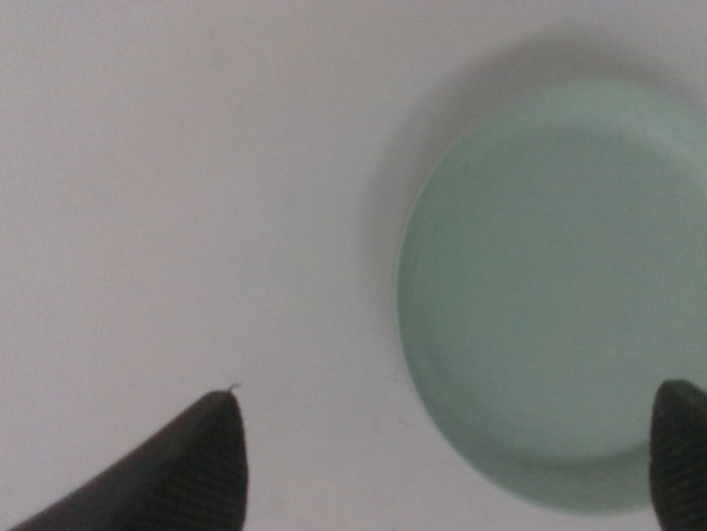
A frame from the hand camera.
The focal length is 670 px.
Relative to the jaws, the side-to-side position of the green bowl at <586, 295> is 7.3cm right.
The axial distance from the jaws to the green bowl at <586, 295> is 18.7cm.
